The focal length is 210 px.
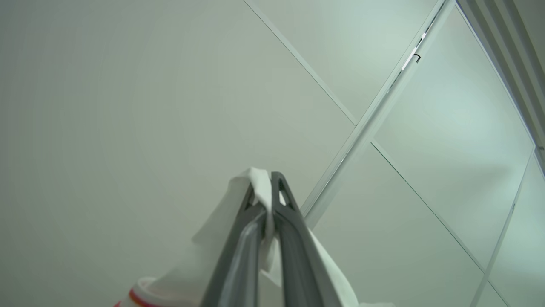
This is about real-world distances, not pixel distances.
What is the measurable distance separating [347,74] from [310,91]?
11.7 centimetres

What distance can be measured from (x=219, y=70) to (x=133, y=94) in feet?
0.578

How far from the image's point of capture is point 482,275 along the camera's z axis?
0.789 metres

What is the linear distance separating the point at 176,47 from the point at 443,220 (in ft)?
3.040

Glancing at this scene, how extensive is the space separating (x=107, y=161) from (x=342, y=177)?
0.534 metres

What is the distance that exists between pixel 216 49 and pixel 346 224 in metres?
0.551

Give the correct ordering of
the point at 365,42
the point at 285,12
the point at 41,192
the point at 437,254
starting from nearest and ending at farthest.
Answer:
the point at 41,192 → the point at 285,12 → the point at 365,42 → the point at 437,254

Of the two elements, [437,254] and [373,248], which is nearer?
[373,248]

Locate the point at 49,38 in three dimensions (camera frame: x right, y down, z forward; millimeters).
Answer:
(-406, -228, 346)

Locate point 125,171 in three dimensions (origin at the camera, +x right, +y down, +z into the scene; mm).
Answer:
(-290, 14, 402)

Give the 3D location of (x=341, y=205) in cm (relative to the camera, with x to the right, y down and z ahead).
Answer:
(19.0, 11.5, 57.8)

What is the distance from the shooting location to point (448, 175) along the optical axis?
0.666 metres

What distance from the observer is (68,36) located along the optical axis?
356 mm

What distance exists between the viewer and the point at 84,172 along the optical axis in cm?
38.3

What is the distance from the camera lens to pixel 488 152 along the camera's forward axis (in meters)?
0.727

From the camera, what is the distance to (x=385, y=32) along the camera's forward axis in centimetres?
54.7

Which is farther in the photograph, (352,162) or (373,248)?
(373,248)

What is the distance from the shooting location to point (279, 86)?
478 millimetres

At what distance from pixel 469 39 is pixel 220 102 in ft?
2.935

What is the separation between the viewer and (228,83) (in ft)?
1.461

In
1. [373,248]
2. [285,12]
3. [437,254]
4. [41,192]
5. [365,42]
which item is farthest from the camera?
[437,254]

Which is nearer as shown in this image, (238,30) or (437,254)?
(238,30)

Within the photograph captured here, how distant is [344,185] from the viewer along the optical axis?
0.566m
